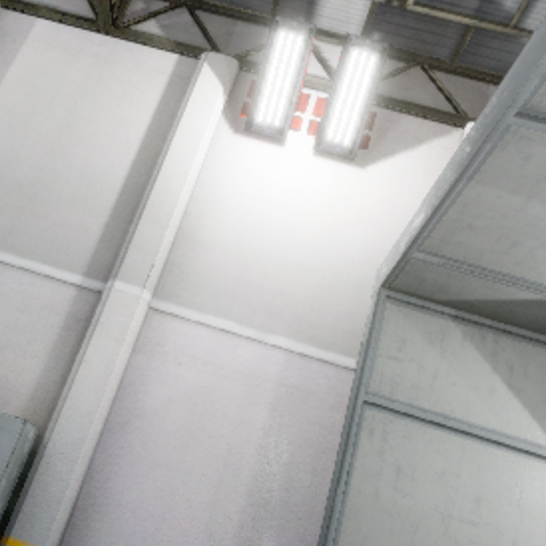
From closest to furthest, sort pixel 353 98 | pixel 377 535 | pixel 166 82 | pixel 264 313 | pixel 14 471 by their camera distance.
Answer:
pixel 377 535 < pixel 14 471 < pixel 264 313 < pixel 353 98 < pixel 166 82

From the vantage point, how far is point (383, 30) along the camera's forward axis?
977 centimetres

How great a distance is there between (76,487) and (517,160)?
17.9 ft

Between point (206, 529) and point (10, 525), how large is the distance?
2072 mm

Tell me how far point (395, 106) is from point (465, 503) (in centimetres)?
595

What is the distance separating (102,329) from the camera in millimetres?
7471

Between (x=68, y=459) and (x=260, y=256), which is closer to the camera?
(x=68, y=459)

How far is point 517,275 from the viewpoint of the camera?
546 cm

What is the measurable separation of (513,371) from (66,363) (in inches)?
191

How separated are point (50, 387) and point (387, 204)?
5.01m

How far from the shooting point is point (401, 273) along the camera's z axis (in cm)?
595

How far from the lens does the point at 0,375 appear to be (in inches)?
289

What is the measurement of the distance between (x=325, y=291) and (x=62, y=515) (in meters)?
4.04

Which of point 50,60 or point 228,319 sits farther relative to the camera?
point 50,60

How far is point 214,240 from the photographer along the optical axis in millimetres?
8372

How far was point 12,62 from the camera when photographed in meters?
9.13

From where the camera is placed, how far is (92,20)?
377 inches

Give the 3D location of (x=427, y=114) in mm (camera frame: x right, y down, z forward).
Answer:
(2218, -2345, 9580)

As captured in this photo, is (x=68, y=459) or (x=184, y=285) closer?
(x=68, y=459)

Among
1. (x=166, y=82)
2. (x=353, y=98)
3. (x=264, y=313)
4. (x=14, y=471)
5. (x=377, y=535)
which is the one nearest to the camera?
(x=377, y=535)

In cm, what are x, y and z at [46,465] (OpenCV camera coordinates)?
(-249, 209, 681)

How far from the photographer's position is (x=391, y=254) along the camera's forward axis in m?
6.05

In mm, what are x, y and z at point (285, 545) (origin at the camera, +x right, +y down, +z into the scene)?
(100, 2928, 7041)
